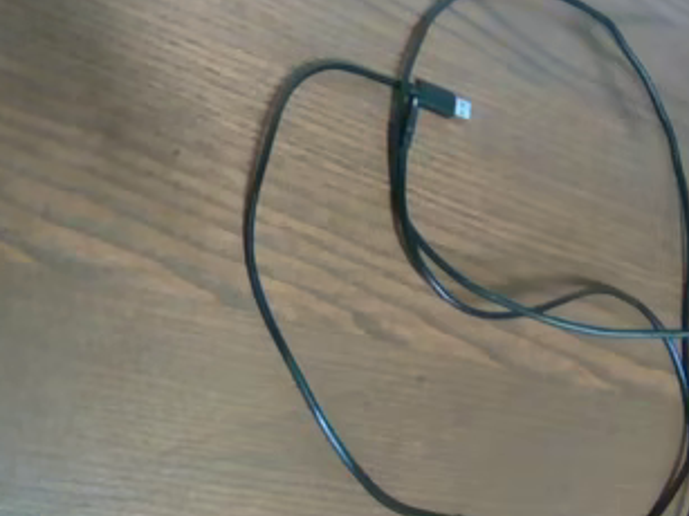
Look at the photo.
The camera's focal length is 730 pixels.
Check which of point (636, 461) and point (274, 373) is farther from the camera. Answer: point (636, 461)
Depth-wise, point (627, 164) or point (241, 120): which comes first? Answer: point (241, 120)
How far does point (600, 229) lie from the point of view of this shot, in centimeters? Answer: 51.8 cm
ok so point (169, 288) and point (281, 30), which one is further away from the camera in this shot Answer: point (281, 30)
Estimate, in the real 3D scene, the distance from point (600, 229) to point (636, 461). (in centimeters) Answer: 15.2 cm
